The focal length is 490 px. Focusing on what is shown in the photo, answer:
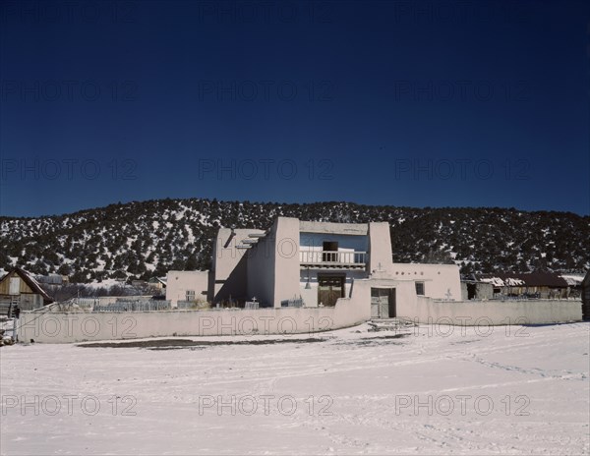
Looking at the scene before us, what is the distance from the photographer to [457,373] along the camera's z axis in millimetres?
14438

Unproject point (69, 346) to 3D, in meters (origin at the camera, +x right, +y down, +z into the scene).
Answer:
(-10.27, 5.39, 22.33)

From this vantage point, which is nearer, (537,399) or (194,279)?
(537,399)

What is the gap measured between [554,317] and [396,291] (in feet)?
33.3

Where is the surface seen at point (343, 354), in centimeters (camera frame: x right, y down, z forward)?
(184, 478, 1856)

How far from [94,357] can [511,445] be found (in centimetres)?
1559

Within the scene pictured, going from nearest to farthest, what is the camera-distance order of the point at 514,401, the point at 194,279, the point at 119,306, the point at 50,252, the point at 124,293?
the point at 514,401 < the point at 119,306 < the point at 194,279 < the point at 124,293 < the point at 50,252

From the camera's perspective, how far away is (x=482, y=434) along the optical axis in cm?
924

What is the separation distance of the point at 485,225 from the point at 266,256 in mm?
55739

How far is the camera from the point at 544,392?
12109 millimetres

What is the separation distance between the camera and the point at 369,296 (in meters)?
27.9

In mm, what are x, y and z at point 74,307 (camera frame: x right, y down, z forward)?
(-12058, 4324, 26797)

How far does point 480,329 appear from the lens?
25859 mm

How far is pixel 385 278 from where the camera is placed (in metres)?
29.2

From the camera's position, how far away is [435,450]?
8.42m

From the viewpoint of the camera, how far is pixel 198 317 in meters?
24.8

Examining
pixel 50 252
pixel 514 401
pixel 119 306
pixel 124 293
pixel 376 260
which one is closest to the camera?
pixel 514 401

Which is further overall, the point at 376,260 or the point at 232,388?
the point at 376,260

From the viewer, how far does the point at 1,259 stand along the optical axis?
6241 centimetres

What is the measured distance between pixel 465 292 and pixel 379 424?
33.3m

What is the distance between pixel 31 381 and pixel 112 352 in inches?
215

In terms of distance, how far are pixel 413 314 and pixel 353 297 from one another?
3.79 meters

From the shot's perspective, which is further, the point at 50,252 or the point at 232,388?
the point at 50,252
